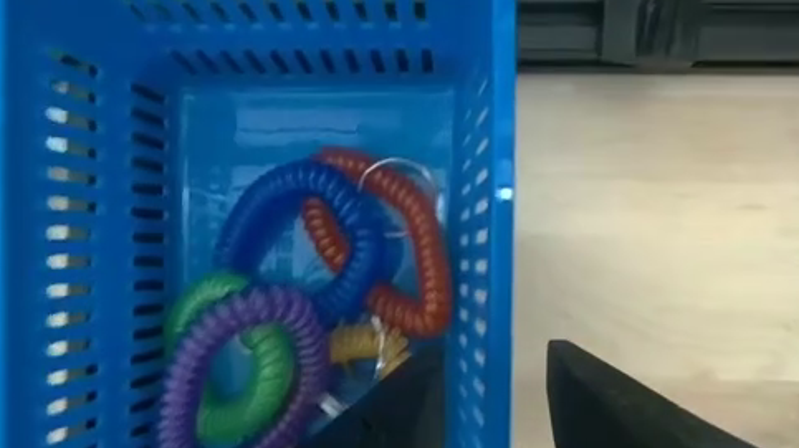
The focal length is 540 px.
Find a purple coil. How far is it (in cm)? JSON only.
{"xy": [262, 305], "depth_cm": 14.7}
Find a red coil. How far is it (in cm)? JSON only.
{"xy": [421, 318], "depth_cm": 15.0}
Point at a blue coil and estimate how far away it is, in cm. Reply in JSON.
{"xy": [300, 181], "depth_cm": 15.5}
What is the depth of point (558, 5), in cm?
14.7
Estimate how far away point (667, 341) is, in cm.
16.7
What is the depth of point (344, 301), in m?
0.155
